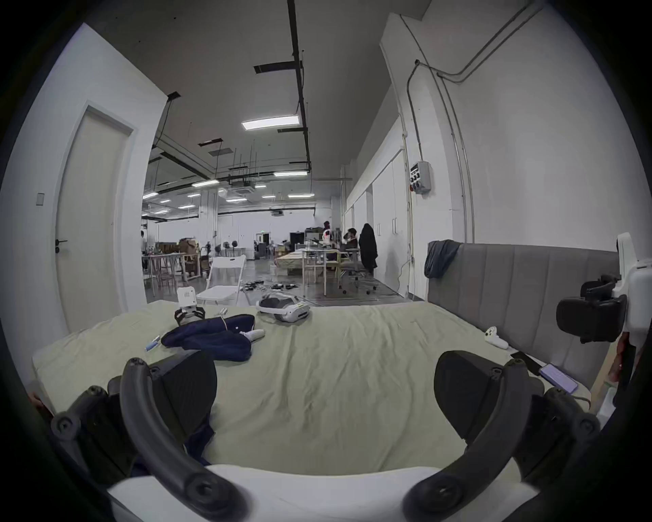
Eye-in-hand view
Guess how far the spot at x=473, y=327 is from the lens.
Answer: around 67.4 centimetres
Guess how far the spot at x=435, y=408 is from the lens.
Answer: around 31.1 centimetres
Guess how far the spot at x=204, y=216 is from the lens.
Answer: around 595.7 centimetres
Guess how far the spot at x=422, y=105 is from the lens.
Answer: around 174.6 centimetres
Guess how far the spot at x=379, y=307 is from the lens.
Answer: around 109.4 centimetres
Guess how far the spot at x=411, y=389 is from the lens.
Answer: around 39.4 centimetres
